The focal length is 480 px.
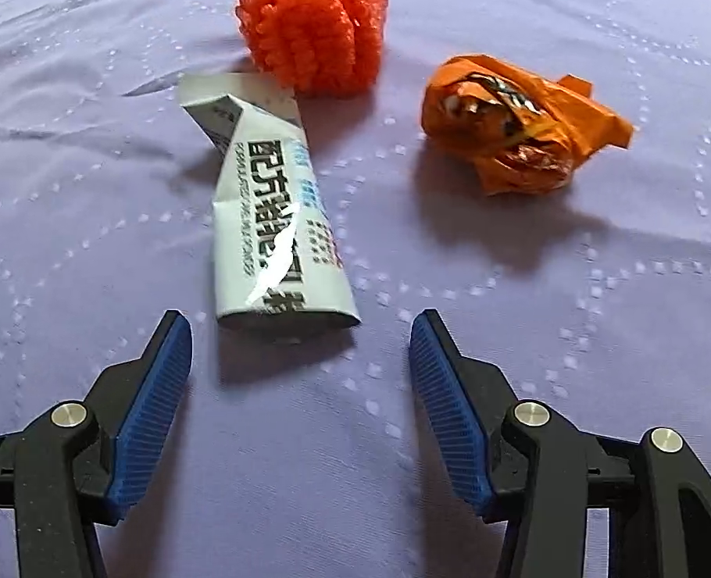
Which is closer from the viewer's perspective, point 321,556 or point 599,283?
point 321,556

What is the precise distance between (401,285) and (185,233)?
0.07m

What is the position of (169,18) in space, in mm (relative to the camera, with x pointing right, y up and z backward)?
(-104, 150, -224)

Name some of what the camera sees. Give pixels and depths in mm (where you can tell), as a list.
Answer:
- flat silver-white wrapper (274, 230): 122 mm
- bumpy orange-red foam net (311, 12)
- crumpled orange wrapper (516, 136): 125 mm

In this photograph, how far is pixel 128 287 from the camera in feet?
0.47

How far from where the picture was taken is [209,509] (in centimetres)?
11.0

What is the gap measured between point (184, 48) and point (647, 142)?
0.711ft

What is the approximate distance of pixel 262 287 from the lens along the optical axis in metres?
0.11

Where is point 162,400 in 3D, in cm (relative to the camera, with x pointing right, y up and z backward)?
(-3.8, -2.4, -9.2)

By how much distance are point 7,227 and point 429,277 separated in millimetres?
161

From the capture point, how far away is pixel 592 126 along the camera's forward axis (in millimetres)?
124

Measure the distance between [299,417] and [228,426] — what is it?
0.062 ft

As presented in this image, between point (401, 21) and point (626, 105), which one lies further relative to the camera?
point (401, 21)

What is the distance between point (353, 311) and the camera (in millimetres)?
120

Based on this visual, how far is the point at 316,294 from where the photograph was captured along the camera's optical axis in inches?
4.53

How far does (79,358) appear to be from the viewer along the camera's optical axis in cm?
13.0

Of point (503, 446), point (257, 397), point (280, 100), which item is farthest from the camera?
point (280, 100)

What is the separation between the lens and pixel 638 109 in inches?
6.56
